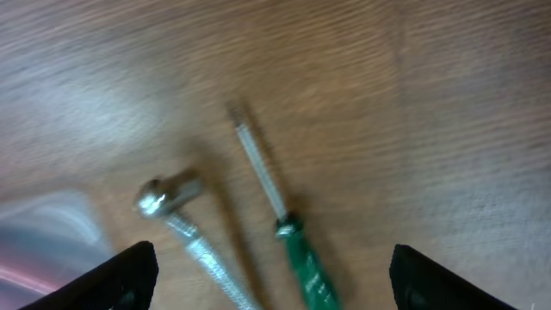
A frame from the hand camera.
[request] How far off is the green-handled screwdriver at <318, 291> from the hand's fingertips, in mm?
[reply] About 64 mm.
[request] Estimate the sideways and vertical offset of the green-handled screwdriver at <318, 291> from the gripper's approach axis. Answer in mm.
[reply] Right: 24 mm, then down: 52 mm.
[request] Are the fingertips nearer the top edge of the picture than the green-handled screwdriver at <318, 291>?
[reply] Yes.
